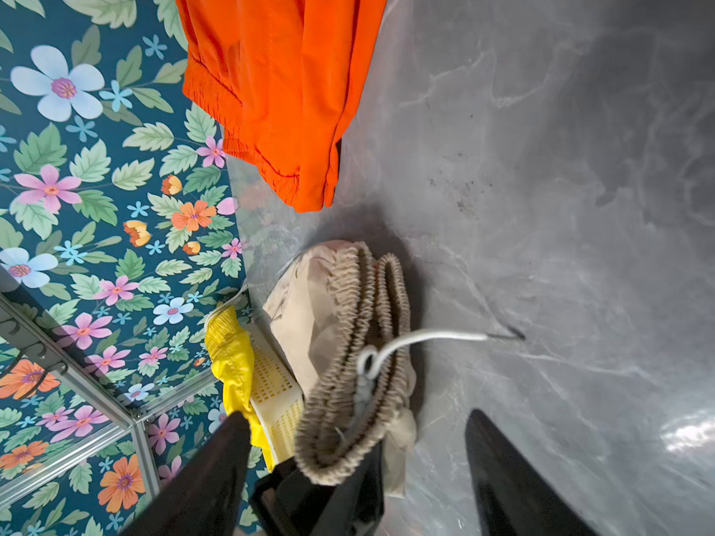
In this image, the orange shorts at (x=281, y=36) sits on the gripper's left.
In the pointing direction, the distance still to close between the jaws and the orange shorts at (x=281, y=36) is 18.2 centimetres.
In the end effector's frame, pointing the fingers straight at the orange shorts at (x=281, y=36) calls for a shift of 4.5 centimetres left and 11.2 centimetres up.
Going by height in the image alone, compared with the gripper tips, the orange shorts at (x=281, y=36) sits higher.
